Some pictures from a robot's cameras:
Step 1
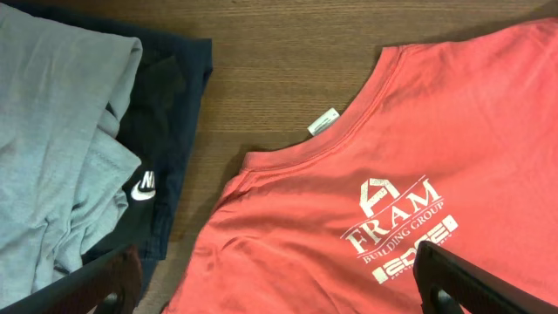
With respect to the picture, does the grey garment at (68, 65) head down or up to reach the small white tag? Down.
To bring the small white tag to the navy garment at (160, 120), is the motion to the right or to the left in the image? Left.
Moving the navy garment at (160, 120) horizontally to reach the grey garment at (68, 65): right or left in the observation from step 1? Left.
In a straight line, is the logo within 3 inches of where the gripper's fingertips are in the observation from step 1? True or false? False.
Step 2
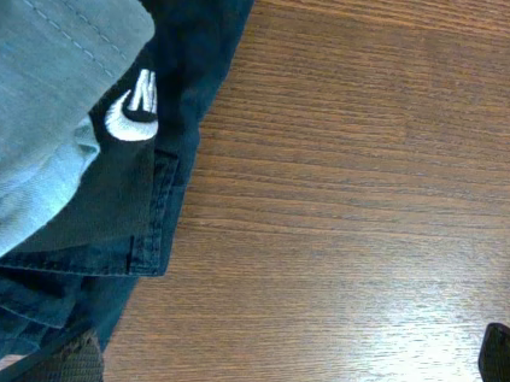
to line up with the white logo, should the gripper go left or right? Left.
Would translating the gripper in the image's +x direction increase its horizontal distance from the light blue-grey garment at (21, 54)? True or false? True.
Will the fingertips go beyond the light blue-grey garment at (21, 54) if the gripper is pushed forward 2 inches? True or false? True.
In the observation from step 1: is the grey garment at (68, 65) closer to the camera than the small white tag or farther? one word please Closer.
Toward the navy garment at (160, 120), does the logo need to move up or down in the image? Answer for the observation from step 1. Up.
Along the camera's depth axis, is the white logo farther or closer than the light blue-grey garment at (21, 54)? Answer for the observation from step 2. Farther.
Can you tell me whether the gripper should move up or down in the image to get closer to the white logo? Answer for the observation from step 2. Up.
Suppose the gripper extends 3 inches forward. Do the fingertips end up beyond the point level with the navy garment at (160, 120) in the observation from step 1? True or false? False.
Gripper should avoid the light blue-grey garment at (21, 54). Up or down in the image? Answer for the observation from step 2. Down.
